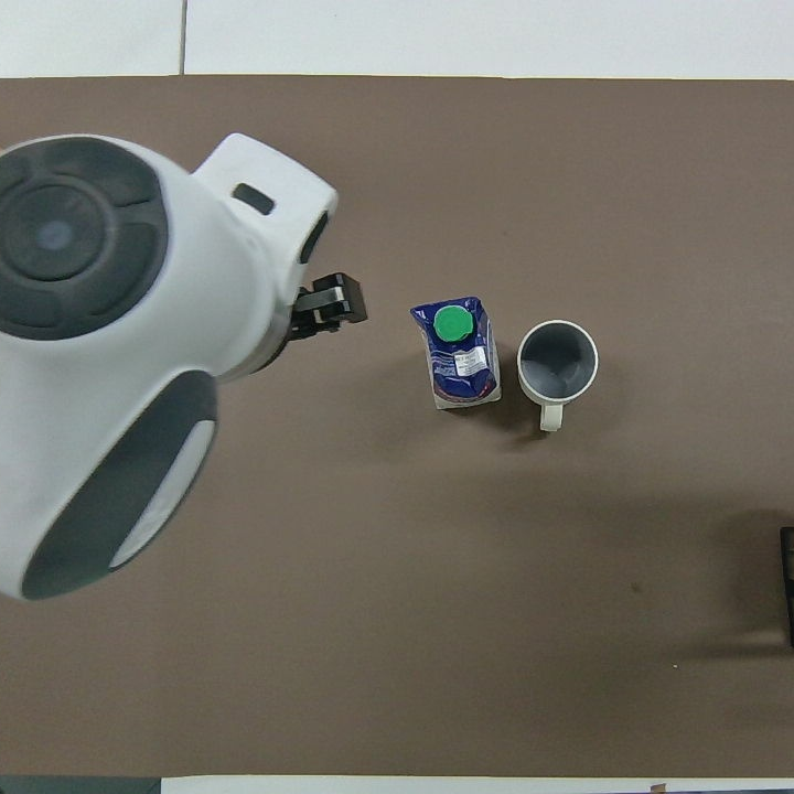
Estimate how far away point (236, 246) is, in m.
0.300
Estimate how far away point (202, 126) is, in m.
0.890
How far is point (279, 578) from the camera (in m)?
0.838
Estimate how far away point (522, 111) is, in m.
0.891
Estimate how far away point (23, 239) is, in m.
0.234
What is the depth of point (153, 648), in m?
0.816
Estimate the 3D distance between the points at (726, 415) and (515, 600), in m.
0.314
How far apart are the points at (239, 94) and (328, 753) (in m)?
0.756
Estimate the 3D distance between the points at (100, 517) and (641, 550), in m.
0.653
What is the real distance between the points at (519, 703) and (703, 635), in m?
0.213
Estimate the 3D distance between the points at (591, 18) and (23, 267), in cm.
84.2
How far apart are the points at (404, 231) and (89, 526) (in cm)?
64.8
